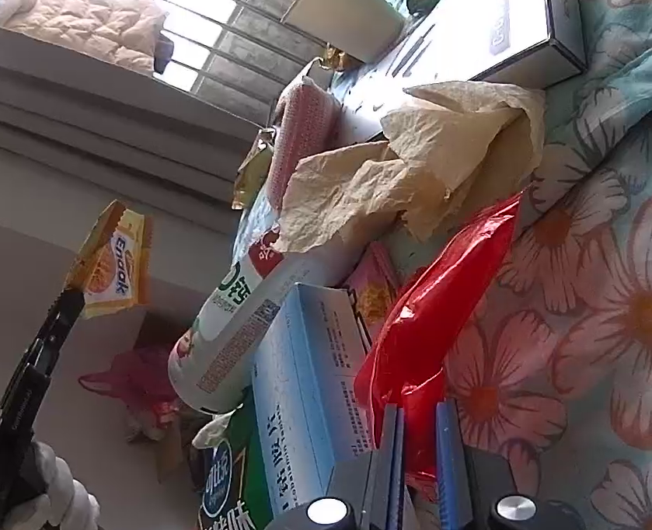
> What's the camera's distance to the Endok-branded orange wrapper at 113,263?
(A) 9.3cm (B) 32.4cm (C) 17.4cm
B
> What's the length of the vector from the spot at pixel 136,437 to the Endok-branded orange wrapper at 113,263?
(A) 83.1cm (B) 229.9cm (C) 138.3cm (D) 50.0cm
C
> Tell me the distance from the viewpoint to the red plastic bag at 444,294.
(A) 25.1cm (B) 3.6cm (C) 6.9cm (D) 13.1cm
D
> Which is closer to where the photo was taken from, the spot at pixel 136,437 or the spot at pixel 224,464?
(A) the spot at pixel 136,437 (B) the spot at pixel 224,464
B
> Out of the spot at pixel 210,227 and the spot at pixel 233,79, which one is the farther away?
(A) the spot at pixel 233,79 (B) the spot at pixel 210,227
A
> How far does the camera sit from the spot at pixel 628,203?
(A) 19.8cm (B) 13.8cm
B
